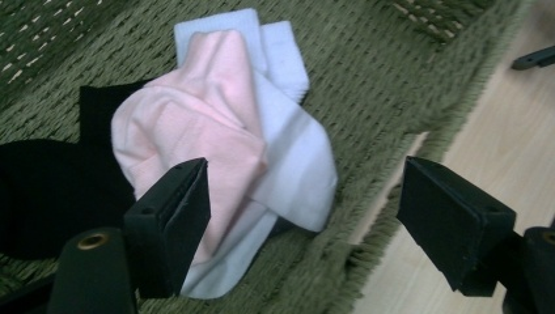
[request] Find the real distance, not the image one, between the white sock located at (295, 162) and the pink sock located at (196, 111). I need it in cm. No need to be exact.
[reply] 8cm
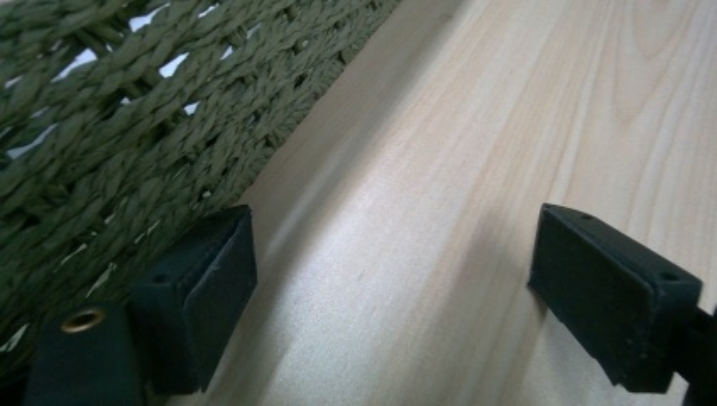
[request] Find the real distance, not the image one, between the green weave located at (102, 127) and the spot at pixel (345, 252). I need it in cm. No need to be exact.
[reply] 7cm
